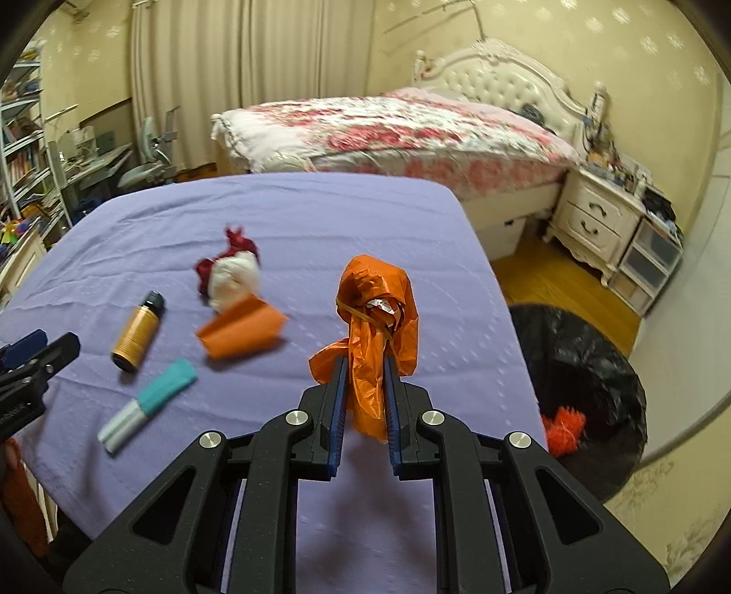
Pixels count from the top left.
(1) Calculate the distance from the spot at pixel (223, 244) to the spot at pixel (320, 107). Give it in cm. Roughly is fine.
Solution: 121
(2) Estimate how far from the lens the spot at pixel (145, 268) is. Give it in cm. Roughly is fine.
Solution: 24
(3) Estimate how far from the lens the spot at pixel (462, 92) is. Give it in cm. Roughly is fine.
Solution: 188
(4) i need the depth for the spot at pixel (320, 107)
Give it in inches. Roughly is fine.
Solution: 44
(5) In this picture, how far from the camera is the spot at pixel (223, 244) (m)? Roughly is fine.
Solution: 0.27
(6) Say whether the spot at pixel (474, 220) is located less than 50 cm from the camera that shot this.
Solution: no
